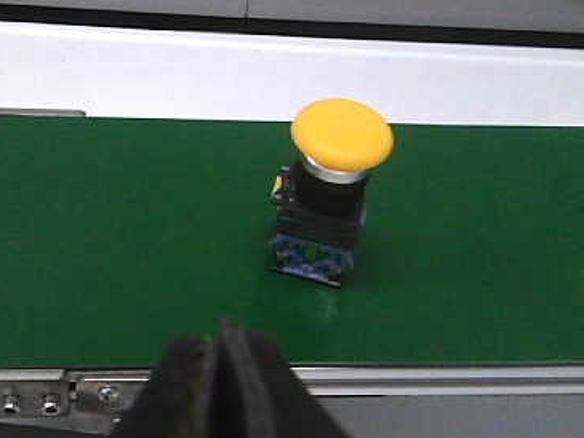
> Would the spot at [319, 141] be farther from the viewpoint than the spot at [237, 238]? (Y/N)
N
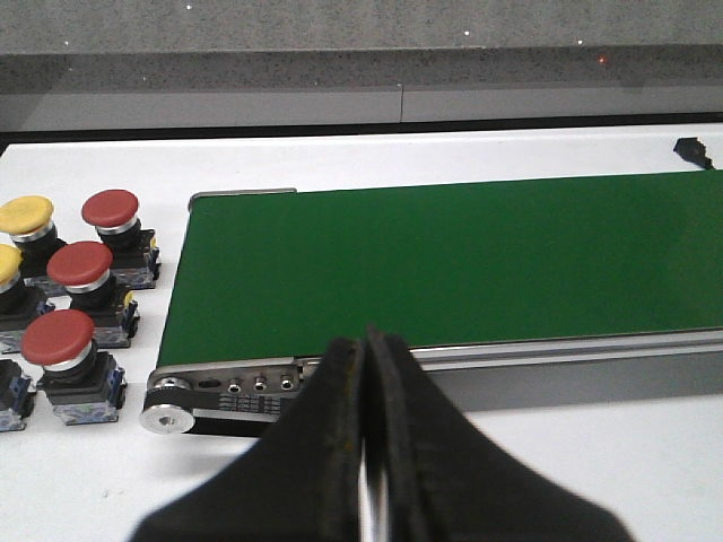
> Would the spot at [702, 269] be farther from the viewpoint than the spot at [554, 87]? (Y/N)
N
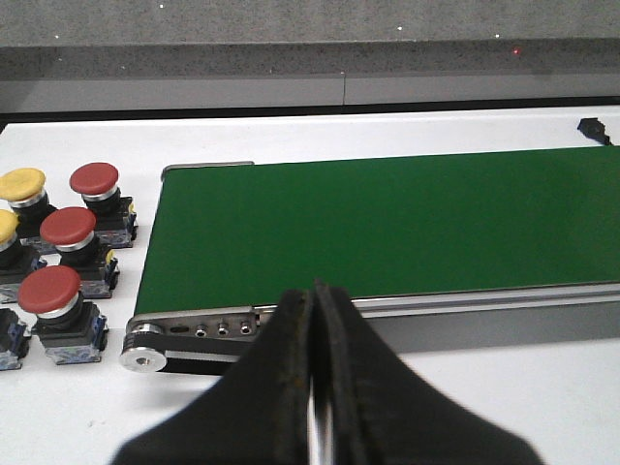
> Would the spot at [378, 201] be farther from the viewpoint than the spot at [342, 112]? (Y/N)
N
